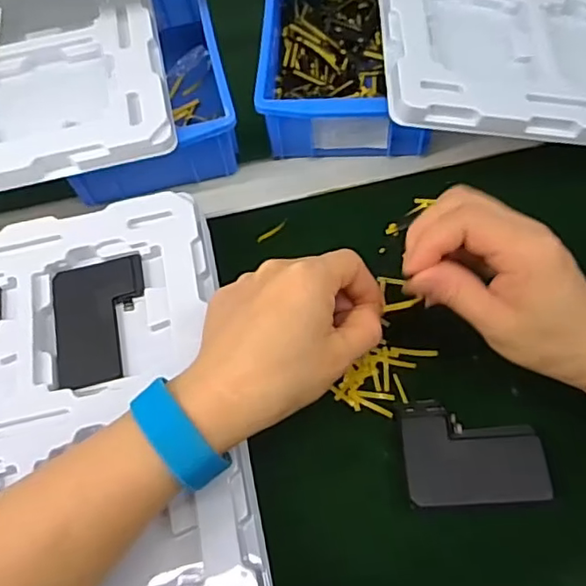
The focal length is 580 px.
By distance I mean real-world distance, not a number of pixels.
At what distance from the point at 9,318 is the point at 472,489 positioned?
0.299 metres

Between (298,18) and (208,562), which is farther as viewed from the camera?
(298,18)

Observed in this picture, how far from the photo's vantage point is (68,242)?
377 millimetres

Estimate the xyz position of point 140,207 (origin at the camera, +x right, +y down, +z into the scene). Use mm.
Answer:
(-102, -57, 385)

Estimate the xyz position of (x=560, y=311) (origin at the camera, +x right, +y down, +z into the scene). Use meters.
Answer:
(0.130, 0.009, 0.280)

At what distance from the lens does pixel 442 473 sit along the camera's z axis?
0.335 m

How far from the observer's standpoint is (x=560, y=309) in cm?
28.0

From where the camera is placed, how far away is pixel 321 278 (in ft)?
0.937

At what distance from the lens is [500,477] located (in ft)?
1.090

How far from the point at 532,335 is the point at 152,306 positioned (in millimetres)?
219

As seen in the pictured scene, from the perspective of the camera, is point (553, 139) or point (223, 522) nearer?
point (223, 522)

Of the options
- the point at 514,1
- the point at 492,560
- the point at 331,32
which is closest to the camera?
the point at 492,560

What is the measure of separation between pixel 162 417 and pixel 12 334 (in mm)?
151

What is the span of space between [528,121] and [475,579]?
0.279 metres

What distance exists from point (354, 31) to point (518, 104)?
178 mm

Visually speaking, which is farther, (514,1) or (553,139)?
(514,1)

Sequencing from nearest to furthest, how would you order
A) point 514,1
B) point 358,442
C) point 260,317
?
point 260,317 → point 358,442 → point 514,1

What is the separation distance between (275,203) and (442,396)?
0.184 meters

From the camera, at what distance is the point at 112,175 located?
41.3 cm

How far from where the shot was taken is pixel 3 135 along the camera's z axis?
0.387 metres

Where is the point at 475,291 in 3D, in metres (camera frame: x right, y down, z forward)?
(0.093, -0.001, 0.295)

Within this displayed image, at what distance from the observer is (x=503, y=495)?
32.8 cm

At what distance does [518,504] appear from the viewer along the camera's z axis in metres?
0.326
